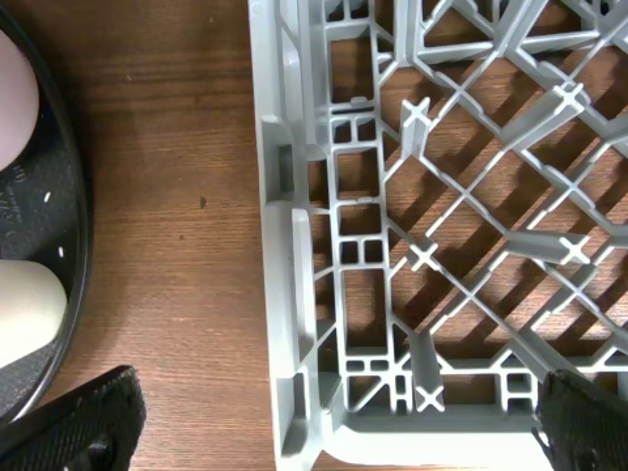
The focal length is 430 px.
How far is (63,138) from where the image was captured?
26.8 centimetres

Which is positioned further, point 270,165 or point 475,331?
point 475,331

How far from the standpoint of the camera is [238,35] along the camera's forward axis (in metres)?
0.267

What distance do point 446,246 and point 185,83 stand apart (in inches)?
7.58

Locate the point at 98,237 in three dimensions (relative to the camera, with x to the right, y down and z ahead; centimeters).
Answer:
(-14.3, 0.1, 29.2)

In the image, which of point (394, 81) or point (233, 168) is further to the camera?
point (233, 168)

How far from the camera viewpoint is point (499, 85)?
0.232 m

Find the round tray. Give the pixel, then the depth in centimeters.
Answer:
(58, 262), 29.1 centimeters

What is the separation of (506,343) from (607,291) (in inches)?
2.56

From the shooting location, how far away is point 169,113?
10.95 inches

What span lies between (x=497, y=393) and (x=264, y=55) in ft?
0.685

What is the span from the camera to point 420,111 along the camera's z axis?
5.90 inches

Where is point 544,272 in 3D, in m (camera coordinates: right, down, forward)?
(0.130, 0.021, 0.231)

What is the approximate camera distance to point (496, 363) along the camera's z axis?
8.77 inches

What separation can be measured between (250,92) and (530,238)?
183mm

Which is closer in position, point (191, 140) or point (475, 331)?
point (475, 331)

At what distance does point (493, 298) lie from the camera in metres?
0.237

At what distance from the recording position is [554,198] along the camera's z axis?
213 mm
